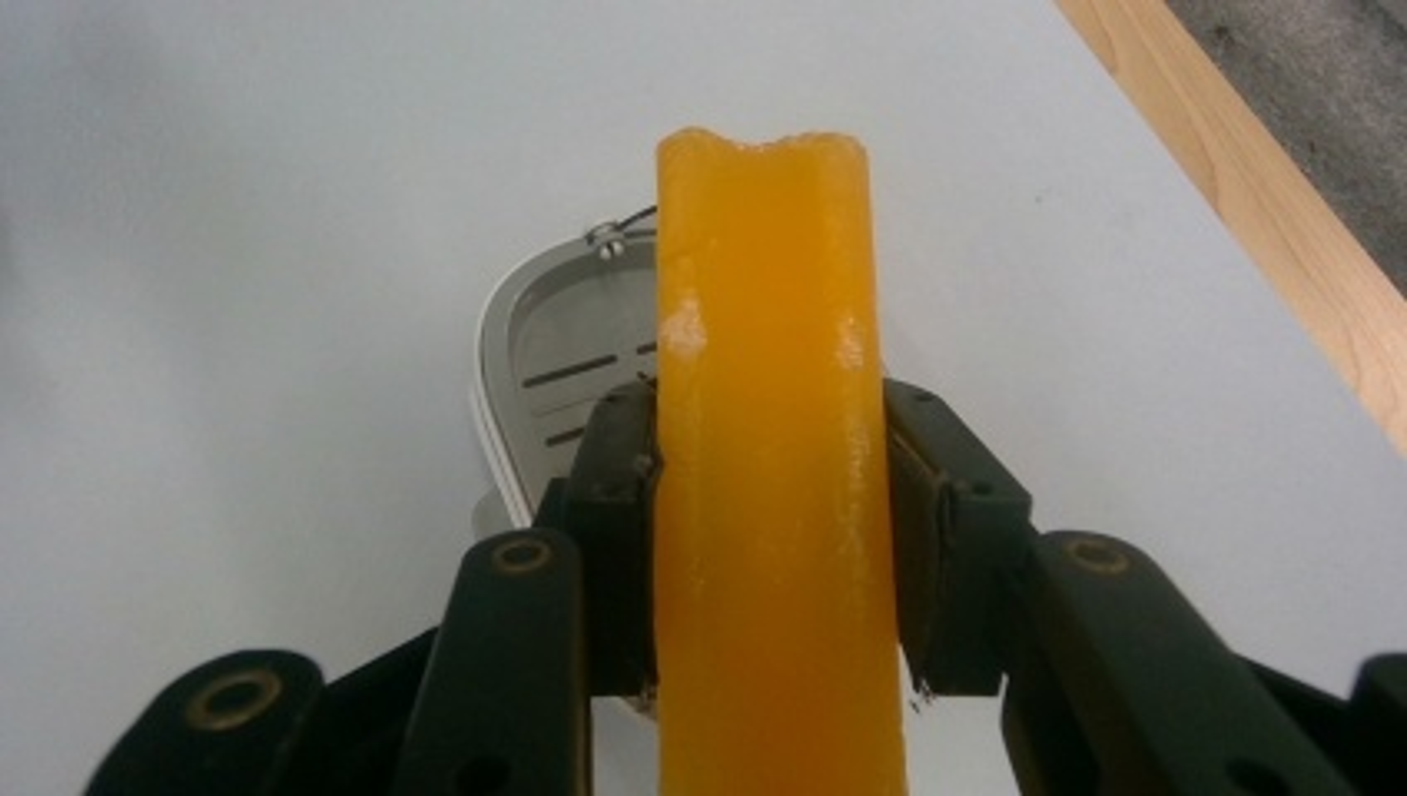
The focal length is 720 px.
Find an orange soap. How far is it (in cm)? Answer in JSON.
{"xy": [774, 568], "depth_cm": 8.4}
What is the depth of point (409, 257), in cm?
23.3
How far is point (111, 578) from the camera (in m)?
0.204
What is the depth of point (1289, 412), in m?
0.225
